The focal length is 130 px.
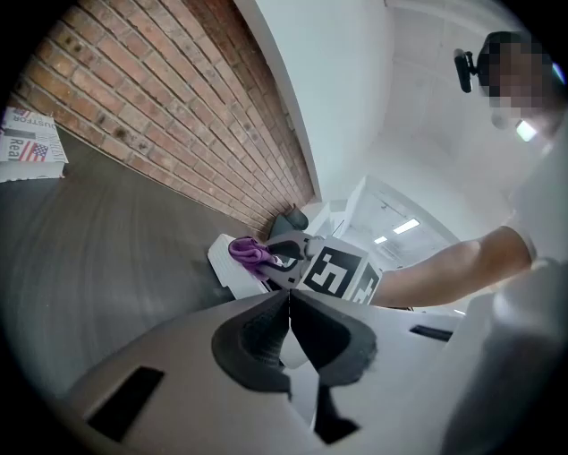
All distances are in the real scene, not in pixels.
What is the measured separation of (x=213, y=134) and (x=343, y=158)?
1.198m

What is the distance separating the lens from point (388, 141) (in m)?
1.468

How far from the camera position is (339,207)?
5.535ft

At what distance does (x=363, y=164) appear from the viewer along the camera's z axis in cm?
152.7

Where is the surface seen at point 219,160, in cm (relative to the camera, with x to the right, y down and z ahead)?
(-31.0, -31.8, 57.4)

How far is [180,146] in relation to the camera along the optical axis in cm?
40.8

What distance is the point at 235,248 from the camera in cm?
24.5

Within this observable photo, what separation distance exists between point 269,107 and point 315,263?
772mm

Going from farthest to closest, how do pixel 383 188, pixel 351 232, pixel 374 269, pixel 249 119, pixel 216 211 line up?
pixel 351 232
pixel 383 188
pixel 216 211
pixel 249 119
pixel 374 269

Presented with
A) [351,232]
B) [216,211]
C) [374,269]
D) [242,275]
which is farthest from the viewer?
[351,232]

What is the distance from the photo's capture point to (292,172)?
1036 mm

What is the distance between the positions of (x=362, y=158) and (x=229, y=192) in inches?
69.74

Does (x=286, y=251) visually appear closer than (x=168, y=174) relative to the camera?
Yes

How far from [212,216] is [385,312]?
704mm

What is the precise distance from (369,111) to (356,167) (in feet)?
2.255

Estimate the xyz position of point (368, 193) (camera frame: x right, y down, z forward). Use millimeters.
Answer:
(2246, -917, 3200)

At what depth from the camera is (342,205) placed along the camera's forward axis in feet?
5.271

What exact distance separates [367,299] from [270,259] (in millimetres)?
170

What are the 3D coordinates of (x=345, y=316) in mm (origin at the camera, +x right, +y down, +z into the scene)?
(34, 50, 64)

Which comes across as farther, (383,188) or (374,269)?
(383,188)

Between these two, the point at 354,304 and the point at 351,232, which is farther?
the point at 351,232

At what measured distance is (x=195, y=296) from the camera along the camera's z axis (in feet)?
0.708

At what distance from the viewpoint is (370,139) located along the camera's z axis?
143.7 cm
